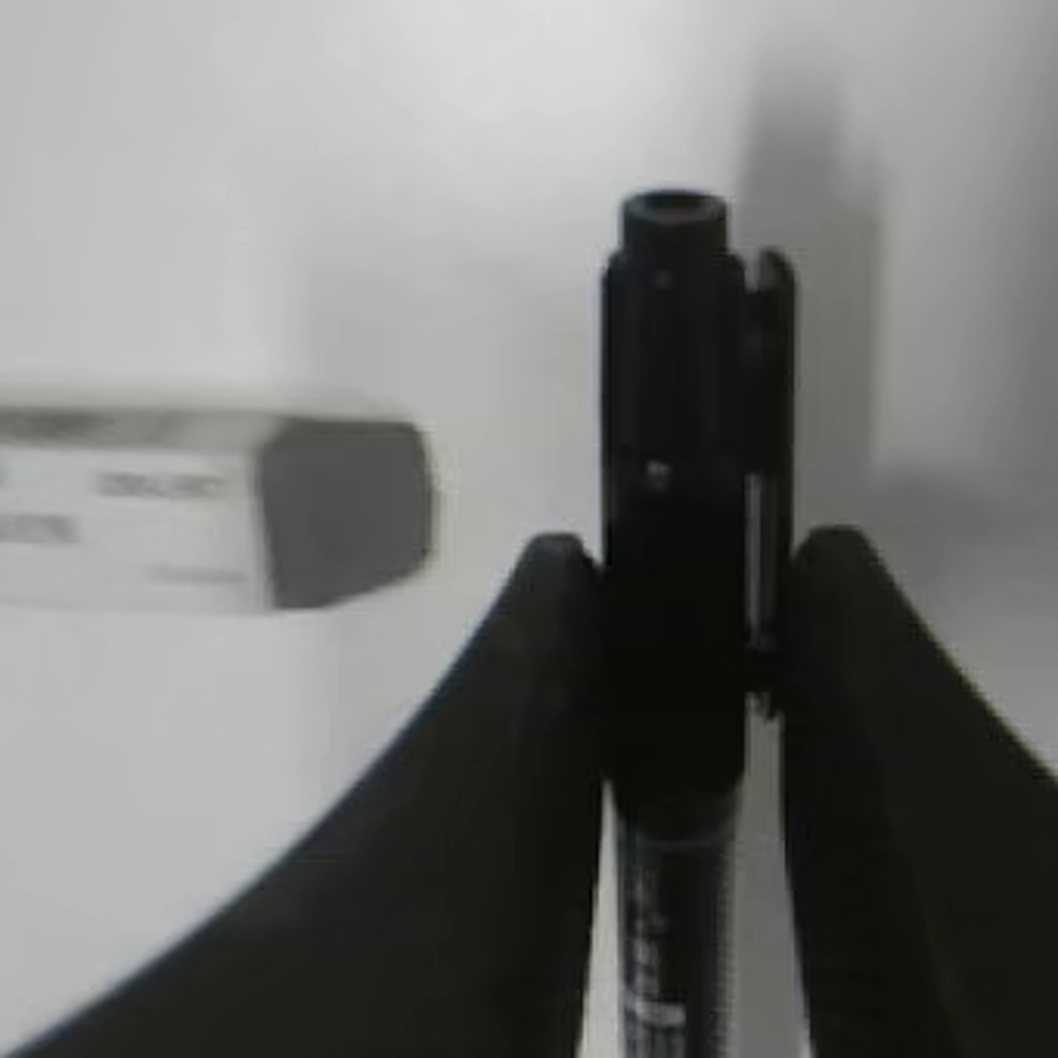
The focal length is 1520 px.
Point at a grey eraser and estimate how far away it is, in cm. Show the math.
Pixel: (76, 504)
Opposite edges: (73, 605), (80, 401)
Apparent size = sqrt((80 - 73)**2 + (605 - 401)**2) = 204 px
Real size ~ 1.9 cm
Distance from the camera = focal length * real size / apparent size = 1520 * 1.9 / 204 = 14.2 cm
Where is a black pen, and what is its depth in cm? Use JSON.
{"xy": [674, 349], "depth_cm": 10.1}
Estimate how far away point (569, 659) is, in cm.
9.7
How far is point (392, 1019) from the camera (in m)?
0.063
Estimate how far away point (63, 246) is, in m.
0.138
